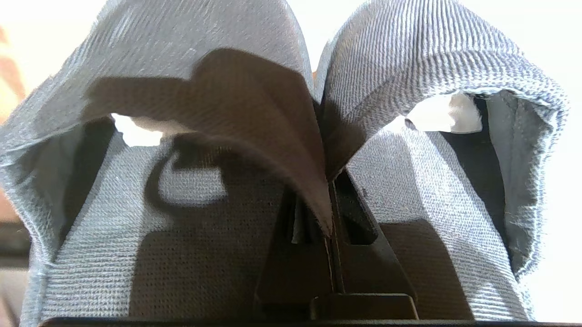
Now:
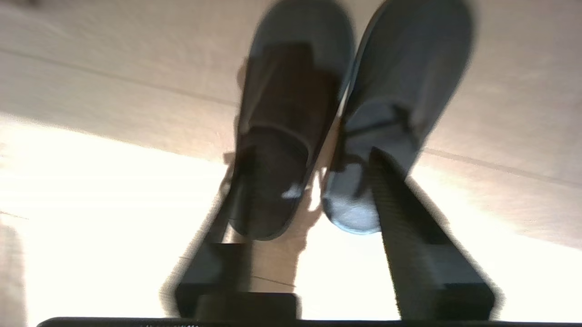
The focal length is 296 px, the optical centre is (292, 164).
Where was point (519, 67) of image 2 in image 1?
out of view
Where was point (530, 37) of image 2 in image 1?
out of view
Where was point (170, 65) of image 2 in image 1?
out of view
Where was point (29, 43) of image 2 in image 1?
out of view
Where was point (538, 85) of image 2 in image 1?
out of view
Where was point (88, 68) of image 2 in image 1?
out of view
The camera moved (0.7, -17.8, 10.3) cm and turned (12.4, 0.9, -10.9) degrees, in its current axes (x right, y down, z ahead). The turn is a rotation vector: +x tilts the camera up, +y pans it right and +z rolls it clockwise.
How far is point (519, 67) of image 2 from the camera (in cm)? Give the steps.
Match in image 1: out of view, so can't triangulate
Estimated depth ~ 30.2 cm
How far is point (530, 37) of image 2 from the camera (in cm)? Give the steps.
Match in image 1: out of view, so can't triangulate
Estimated depth ~ 29.7 cm
